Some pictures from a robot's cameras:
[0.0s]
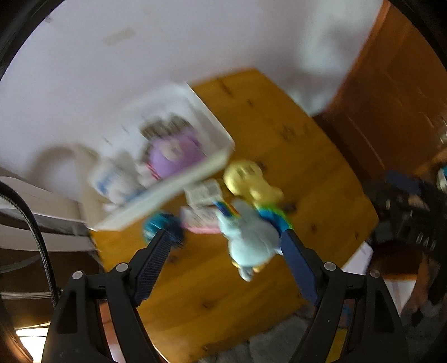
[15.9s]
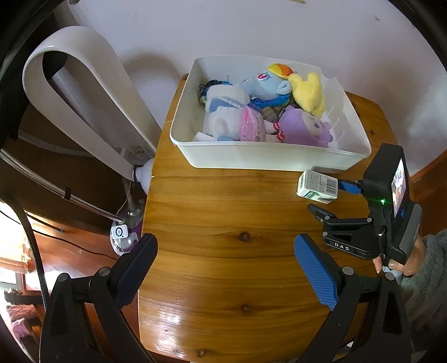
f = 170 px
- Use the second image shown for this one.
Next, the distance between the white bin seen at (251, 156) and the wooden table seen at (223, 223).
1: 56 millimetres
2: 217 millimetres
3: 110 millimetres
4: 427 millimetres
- 3
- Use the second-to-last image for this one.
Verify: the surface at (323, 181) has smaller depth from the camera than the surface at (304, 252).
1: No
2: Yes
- 1
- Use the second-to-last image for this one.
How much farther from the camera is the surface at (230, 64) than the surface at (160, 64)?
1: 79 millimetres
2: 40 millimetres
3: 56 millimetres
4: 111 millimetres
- 4
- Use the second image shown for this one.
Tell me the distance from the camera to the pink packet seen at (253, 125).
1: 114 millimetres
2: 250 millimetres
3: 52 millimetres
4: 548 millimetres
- 2
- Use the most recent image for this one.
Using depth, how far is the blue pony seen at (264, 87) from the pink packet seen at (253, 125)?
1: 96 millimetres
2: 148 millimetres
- 1
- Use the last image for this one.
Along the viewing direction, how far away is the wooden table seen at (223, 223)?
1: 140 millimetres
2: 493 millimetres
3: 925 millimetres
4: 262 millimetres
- 4
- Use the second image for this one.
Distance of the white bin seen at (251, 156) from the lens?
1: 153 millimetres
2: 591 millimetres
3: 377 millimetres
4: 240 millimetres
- 4
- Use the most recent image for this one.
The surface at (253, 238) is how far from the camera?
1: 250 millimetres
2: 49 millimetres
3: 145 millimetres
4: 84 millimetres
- 1
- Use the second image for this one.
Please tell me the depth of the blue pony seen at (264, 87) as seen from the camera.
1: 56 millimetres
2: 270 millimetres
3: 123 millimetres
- 2
